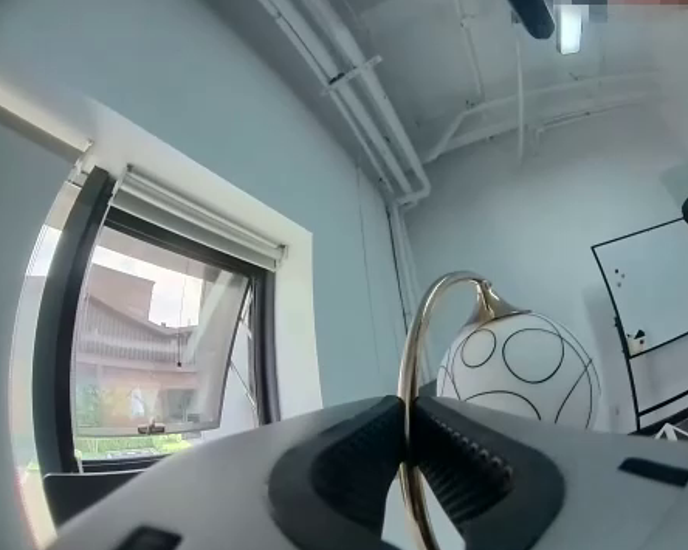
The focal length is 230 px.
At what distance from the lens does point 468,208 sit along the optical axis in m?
2.056

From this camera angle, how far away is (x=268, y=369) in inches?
37.14

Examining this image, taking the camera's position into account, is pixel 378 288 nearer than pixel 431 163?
Yes

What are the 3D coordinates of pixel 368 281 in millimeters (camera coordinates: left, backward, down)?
(-144, -1435, 38)

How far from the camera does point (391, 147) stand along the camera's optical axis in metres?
1.803

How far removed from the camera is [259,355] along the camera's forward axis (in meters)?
0.971

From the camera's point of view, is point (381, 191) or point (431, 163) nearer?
point (381, 191)

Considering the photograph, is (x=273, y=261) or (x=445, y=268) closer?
(x=273, y=261)

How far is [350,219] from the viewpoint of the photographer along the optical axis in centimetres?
147.1

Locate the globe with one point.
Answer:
(515, 372)

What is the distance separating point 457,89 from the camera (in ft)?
5.788

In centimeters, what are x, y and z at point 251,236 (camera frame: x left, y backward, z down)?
(39.0, -99.5, -16.2)

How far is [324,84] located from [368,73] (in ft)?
0.865

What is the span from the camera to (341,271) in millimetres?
1188

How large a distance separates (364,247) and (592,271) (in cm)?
196.8

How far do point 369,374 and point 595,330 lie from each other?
1.911 m

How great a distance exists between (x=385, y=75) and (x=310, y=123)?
1038 millimetres

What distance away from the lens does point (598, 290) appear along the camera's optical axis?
48.60 inches
